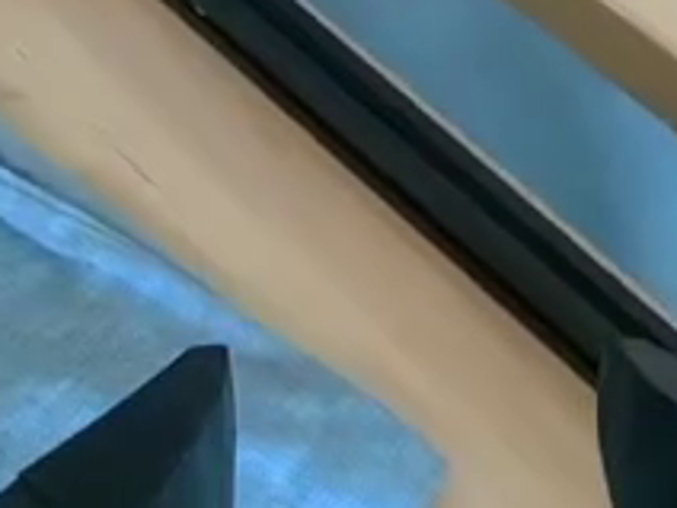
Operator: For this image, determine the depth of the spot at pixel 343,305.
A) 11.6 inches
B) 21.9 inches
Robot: A
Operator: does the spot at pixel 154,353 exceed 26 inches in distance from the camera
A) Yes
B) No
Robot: B
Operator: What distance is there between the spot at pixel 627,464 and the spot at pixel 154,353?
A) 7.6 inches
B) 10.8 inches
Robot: A
